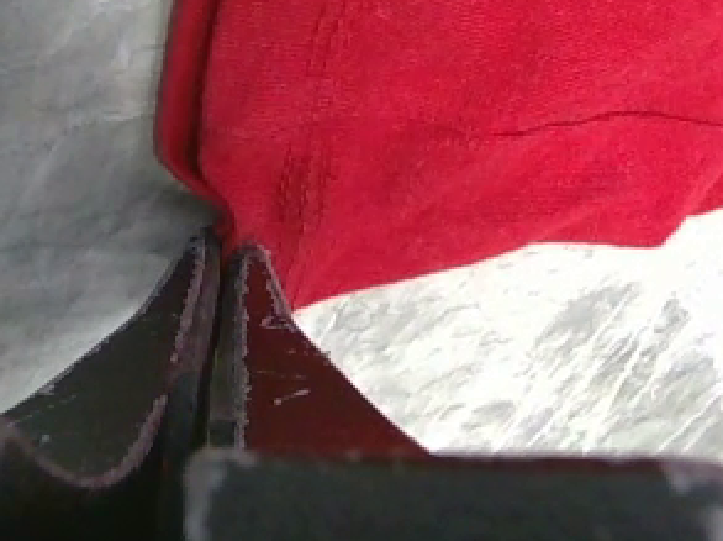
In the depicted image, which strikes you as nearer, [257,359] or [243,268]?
[257,359]

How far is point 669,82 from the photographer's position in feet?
0.662

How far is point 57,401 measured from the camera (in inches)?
3.33

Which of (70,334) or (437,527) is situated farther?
(70,334)

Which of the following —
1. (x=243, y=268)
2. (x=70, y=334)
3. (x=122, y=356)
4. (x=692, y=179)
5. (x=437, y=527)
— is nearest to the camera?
(x=437, y=527)

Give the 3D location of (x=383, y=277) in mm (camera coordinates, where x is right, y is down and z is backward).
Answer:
(4, 1, -187)

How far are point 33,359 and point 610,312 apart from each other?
0.164 m

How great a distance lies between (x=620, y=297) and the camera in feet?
0.861

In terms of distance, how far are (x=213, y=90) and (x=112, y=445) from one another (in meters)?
0.072

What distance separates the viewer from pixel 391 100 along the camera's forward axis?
15.7cm

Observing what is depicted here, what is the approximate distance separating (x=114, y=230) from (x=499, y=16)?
0.073 metres

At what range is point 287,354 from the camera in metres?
0.098

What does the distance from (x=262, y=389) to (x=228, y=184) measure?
63 mm

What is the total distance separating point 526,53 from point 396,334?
0.067 meters

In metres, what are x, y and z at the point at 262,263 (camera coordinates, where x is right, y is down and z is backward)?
(-0.014, -0.001, -0.132)

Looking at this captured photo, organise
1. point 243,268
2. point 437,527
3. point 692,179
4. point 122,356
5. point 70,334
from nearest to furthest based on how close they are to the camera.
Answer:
point 437,527 → point 122,356 → point 243,268 → point 70,334 → point 692,179

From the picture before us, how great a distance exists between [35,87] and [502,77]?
0.276 feet

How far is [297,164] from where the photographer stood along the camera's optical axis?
0.153 meters

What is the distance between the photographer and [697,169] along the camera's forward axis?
228 mm

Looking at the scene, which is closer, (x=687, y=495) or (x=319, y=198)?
(x=687, y=495)

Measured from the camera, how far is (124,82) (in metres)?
0.127

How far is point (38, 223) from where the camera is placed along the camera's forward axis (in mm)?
133

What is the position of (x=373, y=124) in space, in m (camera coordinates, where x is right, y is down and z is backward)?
(0.002, -0.024, -0.158)
